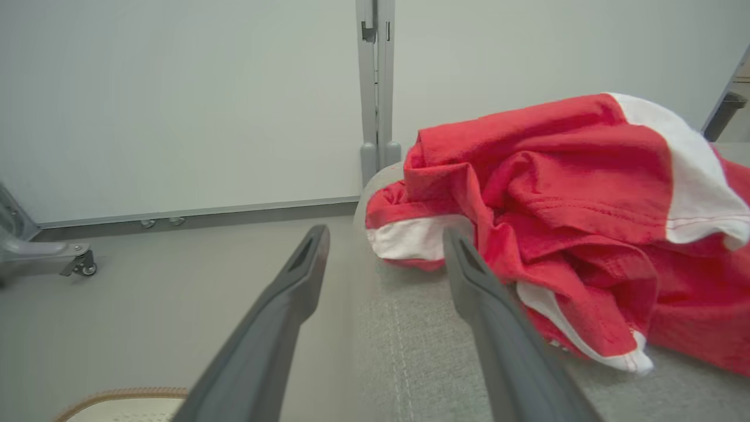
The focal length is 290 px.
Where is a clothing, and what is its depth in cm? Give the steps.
Position in the image: (592, 194)
Endpoints: (557, 340), (561, 100)
Apparent size = √((561 − 557)² + (340 − 100)²) = 240 px
Real size ≈ 14.1 cm
Distance from the camera = focal length × real size / apparent size = 290 × 14.1 / 240 = 17.0 cm
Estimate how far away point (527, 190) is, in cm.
17.6
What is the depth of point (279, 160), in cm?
73.9
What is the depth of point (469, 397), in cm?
16.4
